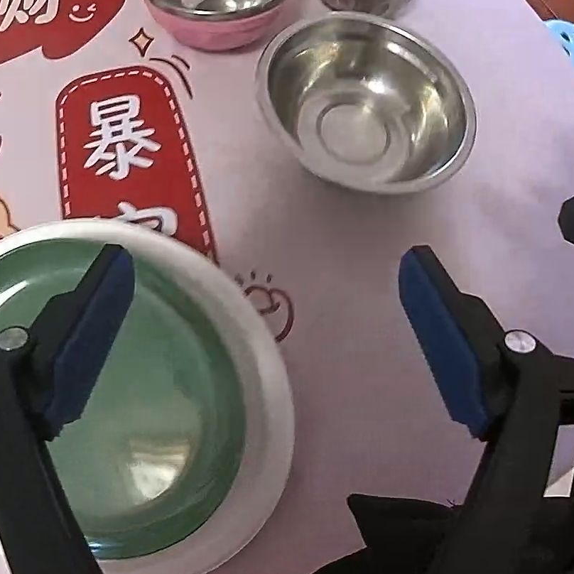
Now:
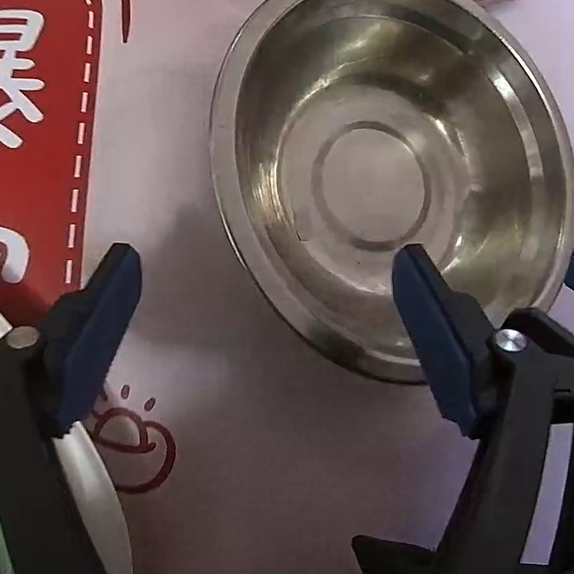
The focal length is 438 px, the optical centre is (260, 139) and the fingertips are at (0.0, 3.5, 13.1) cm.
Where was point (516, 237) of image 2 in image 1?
[441, 128]
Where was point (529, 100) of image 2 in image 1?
[422, 55]
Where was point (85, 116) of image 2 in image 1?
[185, 139]
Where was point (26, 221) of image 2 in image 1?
[169, 200]
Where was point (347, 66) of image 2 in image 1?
[315, 75]
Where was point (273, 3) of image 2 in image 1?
[265, 55]
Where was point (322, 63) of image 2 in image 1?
[301, 78]
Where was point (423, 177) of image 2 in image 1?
[380, 121]
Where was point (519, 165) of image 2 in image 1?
[430, 91]
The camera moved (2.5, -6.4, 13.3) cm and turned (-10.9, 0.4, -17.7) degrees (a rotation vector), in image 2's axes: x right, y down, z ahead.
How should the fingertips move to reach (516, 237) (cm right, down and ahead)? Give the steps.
In image 1: (441, 128)
Lens distortion: too large to triangulate
Depth by eye ≈ 15.5 cm
Right of the camera ≈ 10.5 cm
Down from the camera ≈ 4.0 cm
Offset = (right, down, depth) - fingertips = (10.5, 4.0, 15.5) - (0.0, 3.5, 13.1) = (10.5, 0.5, 2.4) cm
If I closed now, would that point be between the fingertips? no
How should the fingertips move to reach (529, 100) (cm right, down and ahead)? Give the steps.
In image 1: (422, 55)
Lens distortion: noticeable, but triangulation still works here
Corrected for the turn = (422, 55) rotated by (10.9, -0.4, 17.7) degrees = (457, 23)
Shift in y = 23 - 100 = -77 px
Pixels from centre = 23 - 139 = -116 px
Depth = (focal length × move down - pixels from centre × move ahead) / shift = (438 × (-6.4) - (-116) × 13.3) / (-77) = (-2803.2 - (-1542.8)) / (-77) = -1260.4 / (-77) = 16.4 cm
Right of the camera ≈ 11.7 cm
Down from the camera ≈ -1.7 cm
Offset = (right, down, depth) - fingertips = (11.7, -1.7, 16.4) - (0.0, 3.5, 13.1) = (11.7, -5.2, 3.3) cm
If I closed now, would that point be between the fingertips? no
